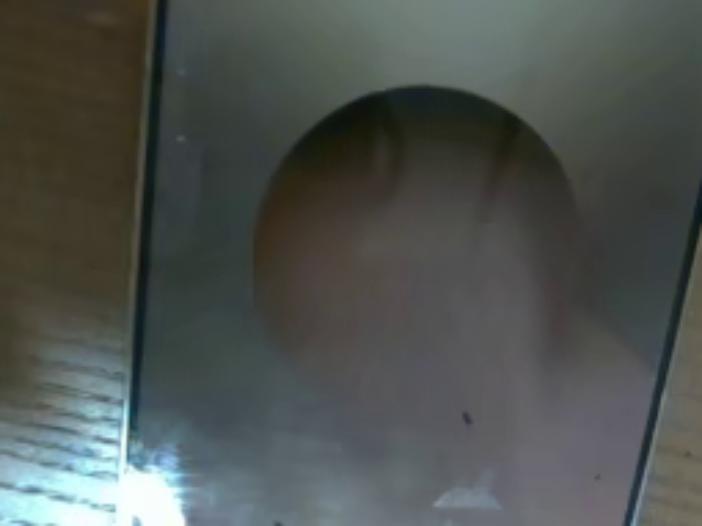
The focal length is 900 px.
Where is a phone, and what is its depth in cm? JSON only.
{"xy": [447, 39], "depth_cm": 11.4}
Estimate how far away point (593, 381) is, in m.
0.127
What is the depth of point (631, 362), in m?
0.126
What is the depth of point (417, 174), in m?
0.119
